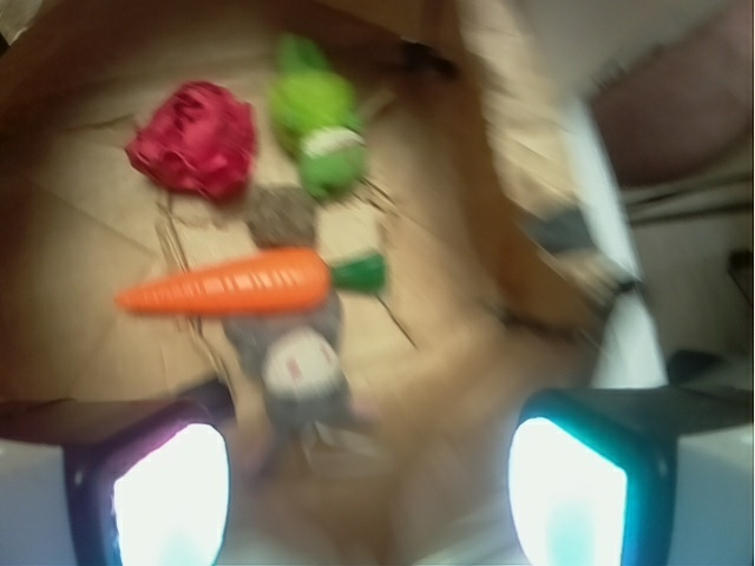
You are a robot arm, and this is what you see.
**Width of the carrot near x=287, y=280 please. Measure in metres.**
0.023

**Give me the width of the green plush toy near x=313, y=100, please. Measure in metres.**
0.045

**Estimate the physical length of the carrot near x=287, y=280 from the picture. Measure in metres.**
0.094

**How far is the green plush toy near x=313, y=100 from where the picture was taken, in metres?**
0.191

